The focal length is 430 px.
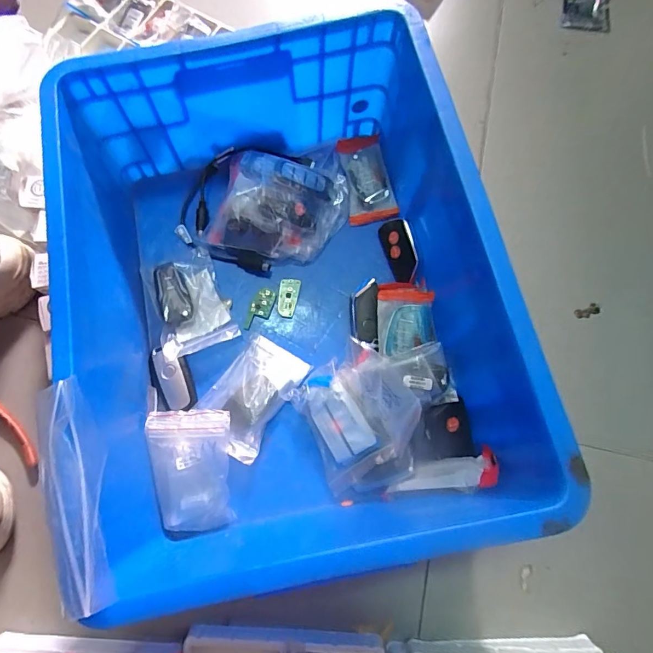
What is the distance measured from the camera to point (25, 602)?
0.40 meters

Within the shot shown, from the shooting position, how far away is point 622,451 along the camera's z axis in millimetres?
447

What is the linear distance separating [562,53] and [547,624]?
0.63m

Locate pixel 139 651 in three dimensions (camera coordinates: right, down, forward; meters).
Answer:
(-0.164, 0.282, 0.375)

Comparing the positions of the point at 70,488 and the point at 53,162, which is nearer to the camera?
the point at 70,488

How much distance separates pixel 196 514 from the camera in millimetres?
395

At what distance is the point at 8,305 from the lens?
442 millimetres

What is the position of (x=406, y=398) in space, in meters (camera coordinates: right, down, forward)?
(0.070, 0.063, 0.393)

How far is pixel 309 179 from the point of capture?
1.520ft

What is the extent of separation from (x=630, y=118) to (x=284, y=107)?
0.42 m

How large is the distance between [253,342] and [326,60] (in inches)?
10.98

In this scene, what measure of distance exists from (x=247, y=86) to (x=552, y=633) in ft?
1.88

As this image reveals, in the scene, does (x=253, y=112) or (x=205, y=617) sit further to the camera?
(x=253, y=112)

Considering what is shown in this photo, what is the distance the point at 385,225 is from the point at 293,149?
5.79 inches

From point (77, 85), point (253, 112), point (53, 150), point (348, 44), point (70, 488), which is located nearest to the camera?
point (70, 488)

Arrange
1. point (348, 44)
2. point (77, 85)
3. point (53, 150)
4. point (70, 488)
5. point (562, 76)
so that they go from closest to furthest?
point (70, 488)
point (53, 150)
point (77, 85)
point (348, 44)
point (562, 76)

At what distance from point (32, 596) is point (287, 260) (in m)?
0.41

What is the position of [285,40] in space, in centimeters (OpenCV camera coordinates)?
(-3.6, -24.9, 36.6)

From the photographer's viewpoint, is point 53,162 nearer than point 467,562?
Yes

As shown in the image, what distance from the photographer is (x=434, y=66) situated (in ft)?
1.16

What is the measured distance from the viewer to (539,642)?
39.4cm

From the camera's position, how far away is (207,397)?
0.42m

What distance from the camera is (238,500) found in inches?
16.21
